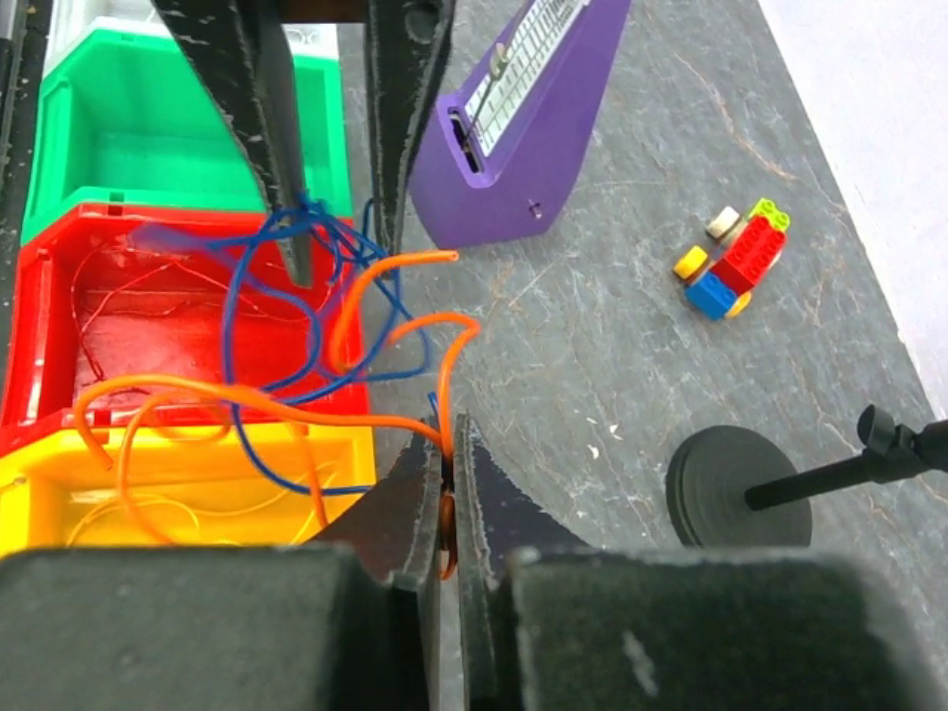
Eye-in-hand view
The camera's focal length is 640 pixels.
If one sentence says the yellow bin located at (203, 495) is not left of centre and another says the yellow bin located at (203, 495) is not right of centre, which sentence is correct, the first or the second? the second
If the right half of the photo were blacked out, could you still see the part of the yellow bin located at (203, 495)? yes
